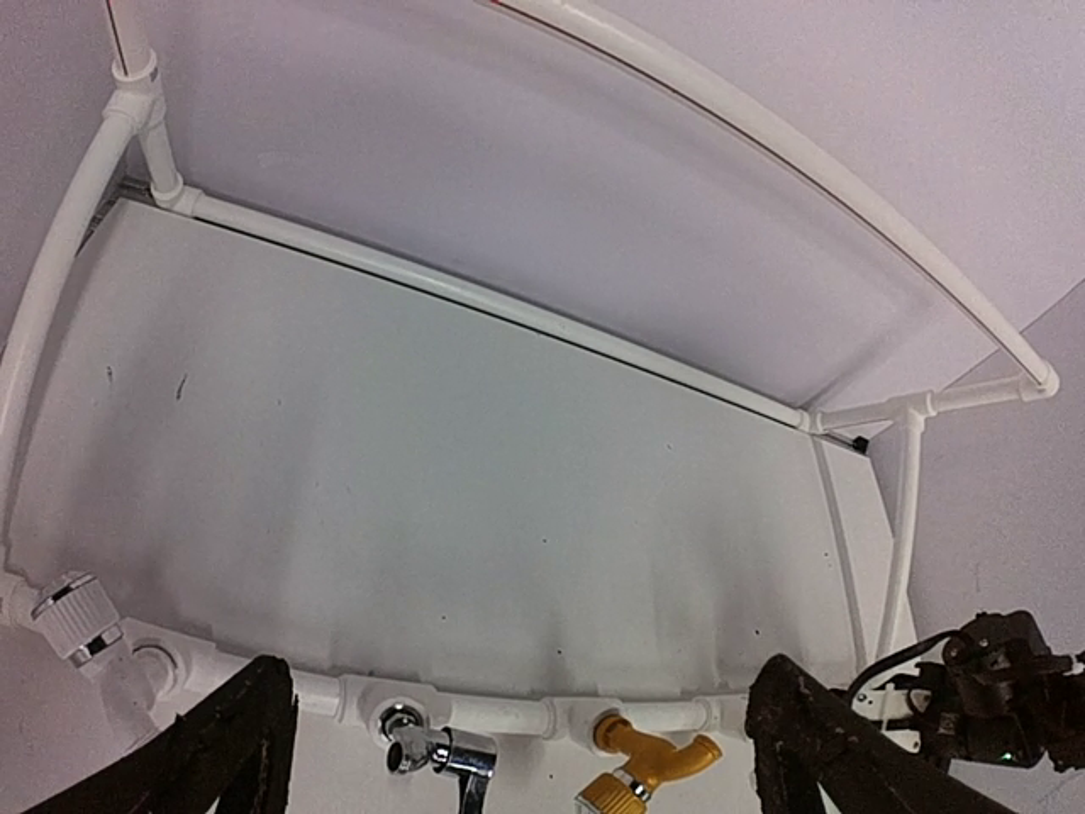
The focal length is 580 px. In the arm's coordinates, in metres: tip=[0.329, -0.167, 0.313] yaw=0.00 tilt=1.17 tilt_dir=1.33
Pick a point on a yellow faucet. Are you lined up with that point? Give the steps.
Yellow faucet: pixel (656, 762)
Where the gripper would land if lowered vertically: (287, 734)
Offset right in the picture ≈ 0.194 m
Offset up in the picture ≈ -0.009 m
Picture right, in the arm's axes = (cos(yaw), sin(yaw)) = (cos(0.00), sin(0.00)) = (1.000, 0.000)
Picture up, in the arm's axes = (-sin(yaw), cos(yaw)) = (0.000, 1.000)
Move = offset right × picture right + offset up × picture up = 0.194 × (1.000, 0.000) + (-0.009) × (0.000, 1.000) = (0.194, -0.009) m
Goal = tip + move = (0.329, -0.167) + (0.194, -0.009) = (0.523, -0.176) m
Length of the move = √(0.194² + (-0.009)²) = 0.194 m
Lined up (within 0.02 m)? 0.194 ≥ 0.02, so no
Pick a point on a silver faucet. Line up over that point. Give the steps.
Silver faucet: pixel (465, 755)
Where the gripper would land if lowered vertically: (287, 734)
Offset right in the picture ≈ 0.086 m
Offset up in the picture ≈ -0.003 m
Picture right, in the arm's axes = (cos(yaw), sin(yaw)) = (cos(0.00), sin(0.00)) = (1.000, 0.000)
Picture up, in the arm's axes = (-sin(yaw), cos(yaw)) = (0.000, 1.000)
Move = offset right × picture right + offset up × picture up = 0.086 × (1.000, 0.000) + (-0.003) × (0.000, 1.000) = (0.086, -0.003) m
Goal = tip + move = (0.329, -0.167) + (0.086, -0.003) = (0.415, -0.170) m
Length of the move = √(0.086² + (-0.003)²) = 0.086 m
Already lined up (within 0.02 m)? 0.086 ≥ 0.02, so no
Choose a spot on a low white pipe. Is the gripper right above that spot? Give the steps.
Low white pipe: pixel (597, 29)
Where the gripper would land if lowered vertically: (287, 734)
Offset right in the picture ≈ 0.016 m
Offset up in the picture ≈ 0.272 m
Picture right, in the arm's axes = (cos(yaw), sin(yaw)) = (cos(0.00), sin(0.00)) = (1.000, 0.000)
Picture up, in the arm's axes = (-sin(yaw), cos(yaw)) = (0.000, 1.000)
Move = offset right × picture right + offset up × picture up = 0.016 × (1.000, 0.000) + 0.272 × (0.000, 1.000) = (0.016, 0.272) m
Goal = tip + move = (0.329, -0.167) + (0.016, 0.272) = (0.345, 0.105) m
Length of the move = √(0.016² + 0.272²) = 0.272 m
Lined up (within 0.02 m)? 0.272 ≥ 0.02, so no
